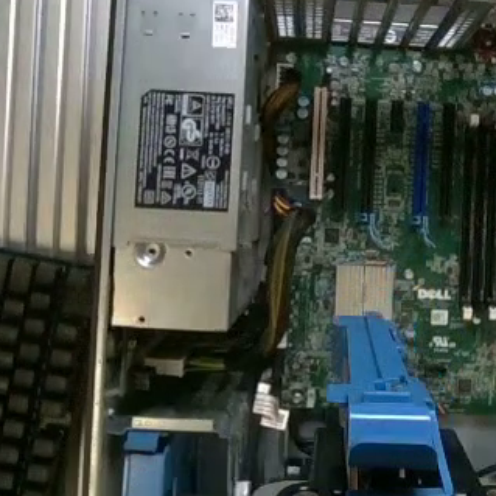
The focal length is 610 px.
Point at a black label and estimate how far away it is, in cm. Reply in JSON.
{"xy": [185, 126], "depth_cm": 33.4}
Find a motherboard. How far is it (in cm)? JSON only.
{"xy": [485, 187], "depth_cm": 49.0}
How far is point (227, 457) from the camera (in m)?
0.357
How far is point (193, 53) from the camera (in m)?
0.335
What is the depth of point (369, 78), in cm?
49.0
